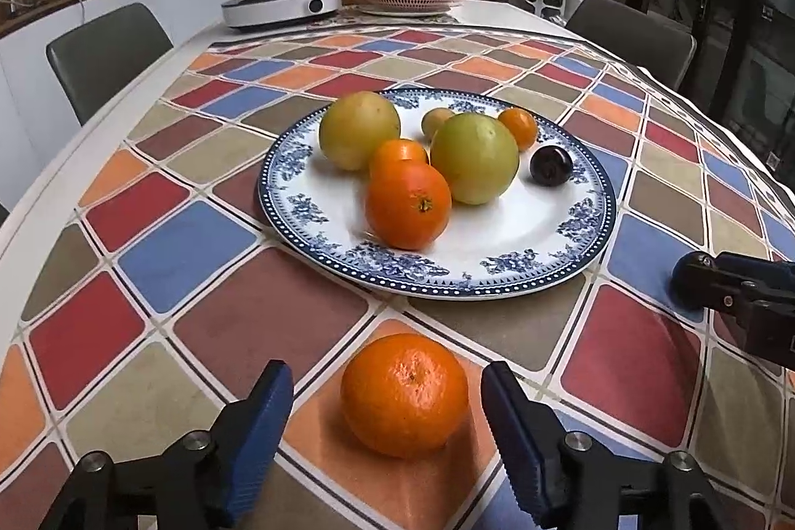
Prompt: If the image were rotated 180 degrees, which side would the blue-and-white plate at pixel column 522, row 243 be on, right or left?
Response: left

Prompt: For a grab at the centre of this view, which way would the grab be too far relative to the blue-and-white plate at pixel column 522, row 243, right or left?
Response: left

